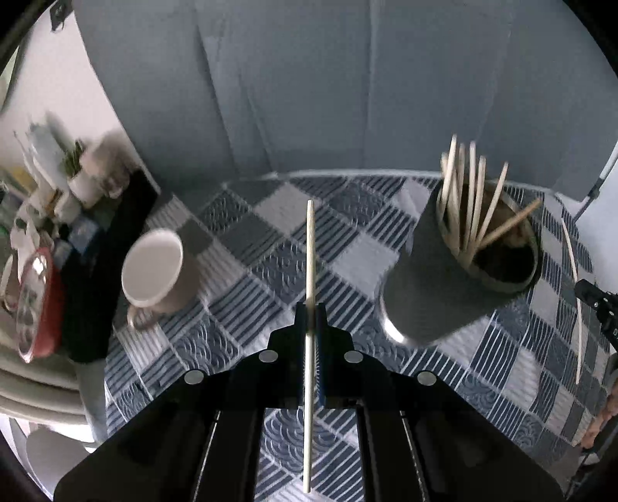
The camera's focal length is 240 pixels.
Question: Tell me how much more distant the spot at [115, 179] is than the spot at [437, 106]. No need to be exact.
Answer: 41 mm

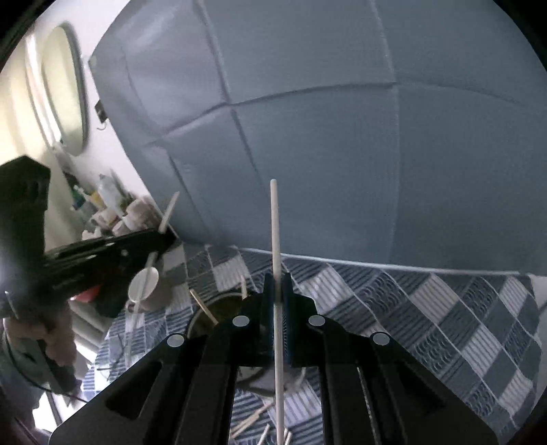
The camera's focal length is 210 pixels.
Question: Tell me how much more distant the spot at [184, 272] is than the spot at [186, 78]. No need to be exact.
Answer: 266 mm

